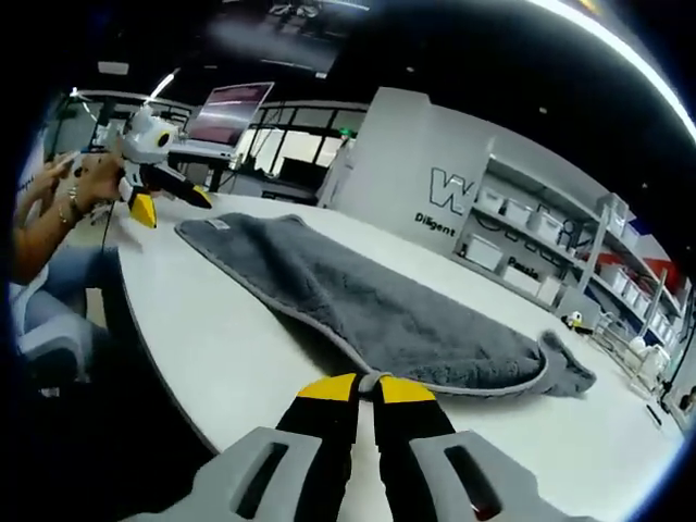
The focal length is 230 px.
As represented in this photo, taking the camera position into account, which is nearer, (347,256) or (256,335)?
(256,335)

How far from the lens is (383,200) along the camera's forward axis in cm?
282.6

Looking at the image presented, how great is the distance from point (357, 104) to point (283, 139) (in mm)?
1649

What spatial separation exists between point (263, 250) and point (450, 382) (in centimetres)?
26.5

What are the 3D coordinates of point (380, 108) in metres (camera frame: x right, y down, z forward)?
(0.254, -2.213, 2.542)

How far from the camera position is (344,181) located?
2.832 metres

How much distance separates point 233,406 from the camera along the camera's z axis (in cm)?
9.1

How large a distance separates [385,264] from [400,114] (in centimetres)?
292.4

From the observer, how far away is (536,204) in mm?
2135

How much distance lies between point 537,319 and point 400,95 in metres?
3.153

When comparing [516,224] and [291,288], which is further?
[516,224]

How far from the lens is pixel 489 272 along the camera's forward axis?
205.8cm

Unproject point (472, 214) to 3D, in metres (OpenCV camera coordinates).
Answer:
(1.337, -0.683, 2.485)

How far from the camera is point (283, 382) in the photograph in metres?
0.123

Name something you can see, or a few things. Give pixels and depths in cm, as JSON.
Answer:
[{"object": "towel", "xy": [381, 310], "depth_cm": 26.4}]

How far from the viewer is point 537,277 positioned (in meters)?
2.209

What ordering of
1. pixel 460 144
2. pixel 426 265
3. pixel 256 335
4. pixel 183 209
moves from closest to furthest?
pixel 256 335
pixel 183 209
pixel 426 265
pixel 460 144

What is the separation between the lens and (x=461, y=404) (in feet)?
0.503
